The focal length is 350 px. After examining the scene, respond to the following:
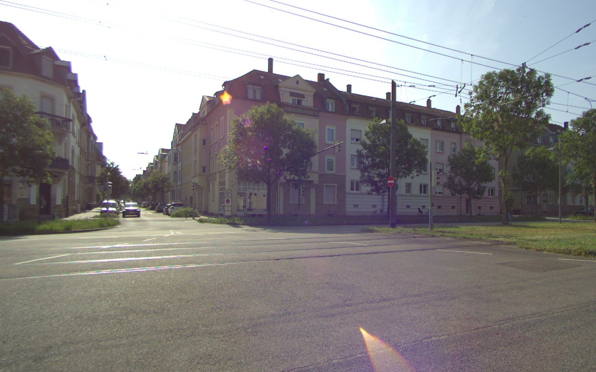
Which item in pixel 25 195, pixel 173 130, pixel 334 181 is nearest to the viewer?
pixel 25 195

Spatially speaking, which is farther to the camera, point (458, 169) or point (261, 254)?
point (458, 169)

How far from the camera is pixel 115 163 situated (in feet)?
193

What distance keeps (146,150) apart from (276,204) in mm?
20315

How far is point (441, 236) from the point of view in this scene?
14238mm

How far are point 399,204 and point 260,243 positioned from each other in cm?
3938

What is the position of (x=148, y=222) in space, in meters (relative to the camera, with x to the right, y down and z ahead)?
(-11.61, 2.71, 26.82)

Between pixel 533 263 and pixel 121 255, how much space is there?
9.99m

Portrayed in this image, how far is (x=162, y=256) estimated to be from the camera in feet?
27.1

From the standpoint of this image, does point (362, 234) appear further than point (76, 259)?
Yes

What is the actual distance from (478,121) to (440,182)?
29.0m

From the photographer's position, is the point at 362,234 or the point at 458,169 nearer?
the point at 362,234

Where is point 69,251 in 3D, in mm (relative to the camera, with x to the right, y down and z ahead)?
(-5965, 1646, 8960)

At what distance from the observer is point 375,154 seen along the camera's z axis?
3819 centimetres

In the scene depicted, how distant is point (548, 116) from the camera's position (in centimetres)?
2532

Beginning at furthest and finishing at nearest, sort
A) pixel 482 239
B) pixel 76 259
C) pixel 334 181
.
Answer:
pixel 334 181
pixel 482 239
pixel 76 259

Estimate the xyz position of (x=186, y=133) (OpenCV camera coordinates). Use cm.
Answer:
(-1828, -832, 5732)

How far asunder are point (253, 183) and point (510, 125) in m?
24.5

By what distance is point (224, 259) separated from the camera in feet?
26.3

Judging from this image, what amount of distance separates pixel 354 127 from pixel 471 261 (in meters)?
37.6

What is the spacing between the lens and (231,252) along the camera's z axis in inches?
361

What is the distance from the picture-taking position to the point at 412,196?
161 feet

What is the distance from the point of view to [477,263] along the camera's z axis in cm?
840
